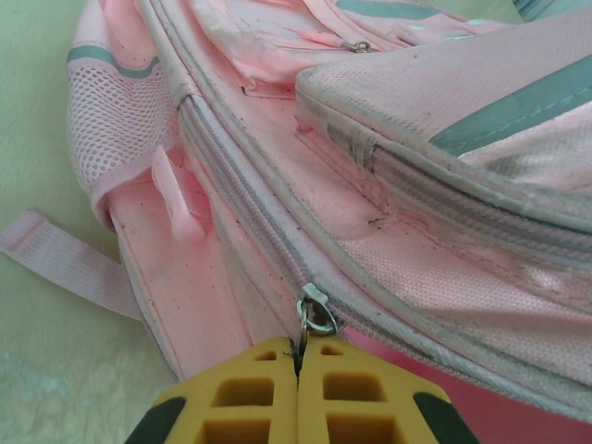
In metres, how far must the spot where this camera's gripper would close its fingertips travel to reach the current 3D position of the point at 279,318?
0.013

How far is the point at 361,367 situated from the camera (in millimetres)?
72

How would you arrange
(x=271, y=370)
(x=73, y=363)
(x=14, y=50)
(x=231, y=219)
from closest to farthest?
(x=271, y=370) → (x=231, y=219) → (x=73, y=363) → (x=14, y=50)

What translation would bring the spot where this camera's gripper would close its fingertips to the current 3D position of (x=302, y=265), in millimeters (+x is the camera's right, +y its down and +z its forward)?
(0, -23, 3)

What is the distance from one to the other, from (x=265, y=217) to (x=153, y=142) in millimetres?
92

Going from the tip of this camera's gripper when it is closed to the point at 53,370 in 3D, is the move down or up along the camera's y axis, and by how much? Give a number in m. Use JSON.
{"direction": "down", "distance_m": 0.040}

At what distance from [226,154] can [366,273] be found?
0.060 meters

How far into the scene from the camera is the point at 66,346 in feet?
0.615

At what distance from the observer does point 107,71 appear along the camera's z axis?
184 millimetres

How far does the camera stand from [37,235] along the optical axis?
0.199m

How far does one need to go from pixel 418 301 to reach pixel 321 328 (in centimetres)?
2.5

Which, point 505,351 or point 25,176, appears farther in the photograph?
point 25,176

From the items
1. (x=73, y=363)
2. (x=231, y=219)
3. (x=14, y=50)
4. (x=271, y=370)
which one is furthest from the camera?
(x=14, y=50)

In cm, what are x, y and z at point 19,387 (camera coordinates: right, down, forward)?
(-13.2, 8.0, 17.4)

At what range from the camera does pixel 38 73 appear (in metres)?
0.235

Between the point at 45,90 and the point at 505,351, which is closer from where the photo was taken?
the point at 505,351

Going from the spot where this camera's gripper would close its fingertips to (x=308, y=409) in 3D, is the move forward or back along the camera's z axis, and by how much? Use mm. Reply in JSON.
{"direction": "back", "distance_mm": 34}

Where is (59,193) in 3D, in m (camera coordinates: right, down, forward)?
(-0.140, -0.017, 0.216)

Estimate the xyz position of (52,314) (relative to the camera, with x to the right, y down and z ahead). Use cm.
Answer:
(-12.7, 4.9, 19.0)

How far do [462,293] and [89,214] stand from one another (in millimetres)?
211

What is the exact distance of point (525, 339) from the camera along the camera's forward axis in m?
0.083

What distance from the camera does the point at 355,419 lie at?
0.058 m

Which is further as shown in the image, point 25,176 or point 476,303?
point 25,176

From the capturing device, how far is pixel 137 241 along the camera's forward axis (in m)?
0.156

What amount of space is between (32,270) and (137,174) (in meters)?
0.090

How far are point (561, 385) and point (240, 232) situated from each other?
0.090 meters

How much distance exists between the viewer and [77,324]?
193mm
